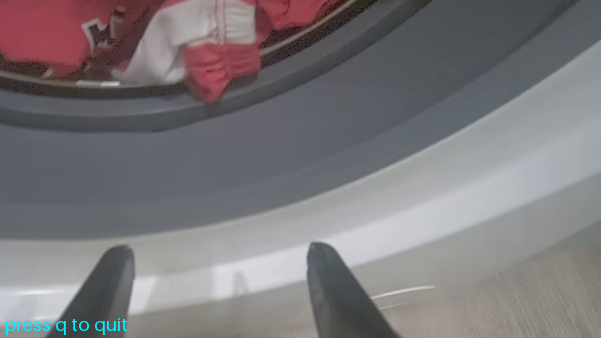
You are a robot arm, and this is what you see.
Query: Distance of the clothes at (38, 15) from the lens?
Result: About 19.8 centimetres.
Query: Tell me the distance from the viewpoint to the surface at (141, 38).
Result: About 22.0 centimetres.
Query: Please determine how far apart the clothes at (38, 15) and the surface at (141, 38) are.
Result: About 4.8 centimetres.
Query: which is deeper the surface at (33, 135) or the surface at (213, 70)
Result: The surface at (213, 70).
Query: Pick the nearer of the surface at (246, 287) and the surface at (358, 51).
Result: The surface at (358, 51).
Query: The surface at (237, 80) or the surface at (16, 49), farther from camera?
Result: The surface at (237, 80).
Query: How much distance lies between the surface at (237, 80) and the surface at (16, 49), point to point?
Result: About 11.1 centimetres.
